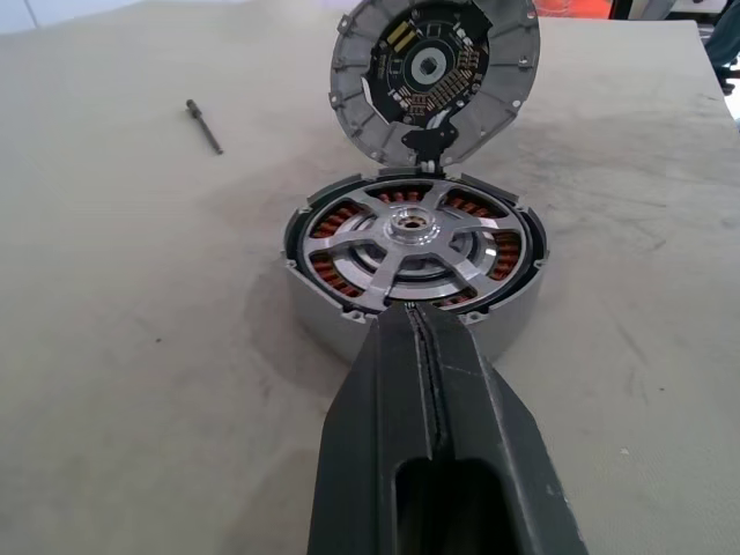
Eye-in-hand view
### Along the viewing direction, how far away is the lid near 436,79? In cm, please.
19.5 cm

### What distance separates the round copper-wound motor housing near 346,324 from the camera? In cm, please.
14.2 cm

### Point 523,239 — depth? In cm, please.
16.4 cm

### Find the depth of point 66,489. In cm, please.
12.4 cm

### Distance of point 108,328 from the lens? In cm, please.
17.0 cm

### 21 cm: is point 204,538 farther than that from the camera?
No

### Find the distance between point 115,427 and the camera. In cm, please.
13.8 cm

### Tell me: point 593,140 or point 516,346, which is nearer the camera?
Point 516,346

